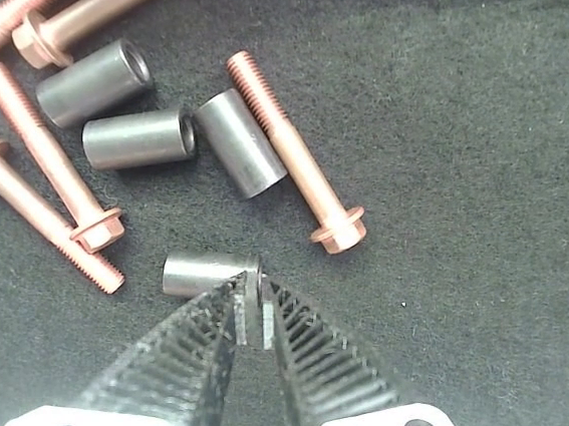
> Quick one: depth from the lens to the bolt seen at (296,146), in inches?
6.2 inches or so.
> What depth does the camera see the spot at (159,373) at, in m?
Somewhere near 0.090 metres.
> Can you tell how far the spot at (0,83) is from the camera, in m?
That's 0.162 metres.
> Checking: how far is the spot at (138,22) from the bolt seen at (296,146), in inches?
~2.8 inches
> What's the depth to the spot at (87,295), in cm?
18.6 centimetres from the camera.
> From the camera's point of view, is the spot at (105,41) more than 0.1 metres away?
yep
